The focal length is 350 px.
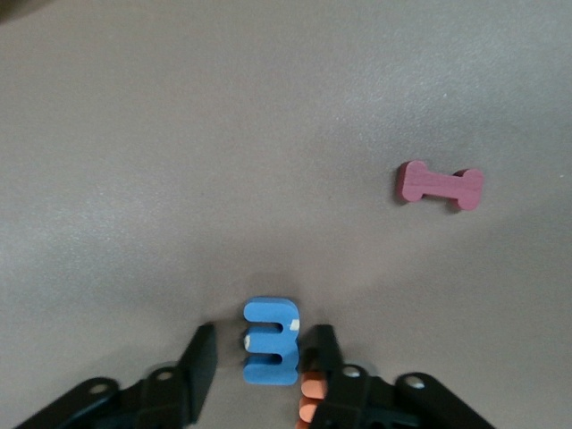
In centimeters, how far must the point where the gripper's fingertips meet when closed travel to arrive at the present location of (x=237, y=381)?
2.1

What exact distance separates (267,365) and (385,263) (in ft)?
0.22

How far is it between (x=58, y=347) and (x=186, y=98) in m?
0.13

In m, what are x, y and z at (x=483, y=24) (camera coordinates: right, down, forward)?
(0.082, -0.080, 0.144)

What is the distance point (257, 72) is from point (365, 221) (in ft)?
0.26

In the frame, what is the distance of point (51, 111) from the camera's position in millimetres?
150

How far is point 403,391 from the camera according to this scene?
10.2 centimetres

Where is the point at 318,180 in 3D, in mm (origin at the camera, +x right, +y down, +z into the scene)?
(13, -15, 150)

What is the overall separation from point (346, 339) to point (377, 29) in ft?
0.44

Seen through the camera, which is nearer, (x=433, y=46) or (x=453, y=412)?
(x=453, y=412)

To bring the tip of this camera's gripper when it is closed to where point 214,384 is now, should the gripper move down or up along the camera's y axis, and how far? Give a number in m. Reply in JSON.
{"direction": "down", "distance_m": 0.018}

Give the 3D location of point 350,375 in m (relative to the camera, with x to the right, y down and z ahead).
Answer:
(0.020, 0.052, 0.112)

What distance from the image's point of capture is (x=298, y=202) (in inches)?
5.95

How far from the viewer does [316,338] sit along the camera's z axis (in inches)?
6.13

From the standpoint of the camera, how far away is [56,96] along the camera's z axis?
14.9cm

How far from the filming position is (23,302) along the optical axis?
158 millimetres

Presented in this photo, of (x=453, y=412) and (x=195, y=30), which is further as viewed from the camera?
(x=195, y=30)

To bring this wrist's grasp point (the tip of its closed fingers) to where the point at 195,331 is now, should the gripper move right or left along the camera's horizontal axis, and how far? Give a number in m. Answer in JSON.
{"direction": "left", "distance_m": 0.031}

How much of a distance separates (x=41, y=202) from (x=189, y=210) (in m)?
0.07

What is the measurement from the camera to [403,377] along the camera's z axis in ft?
0.36

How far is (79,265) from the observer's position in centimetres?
15.6

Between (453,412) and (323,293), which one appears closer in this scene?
(453,412)

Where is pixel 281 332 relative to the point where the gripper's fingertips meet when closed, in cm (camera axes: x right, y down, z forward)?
(0.8, -1.0, -1.6)

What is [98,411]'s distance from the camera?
3.92 inches

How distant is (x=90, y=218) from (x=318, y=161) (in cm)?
10.4
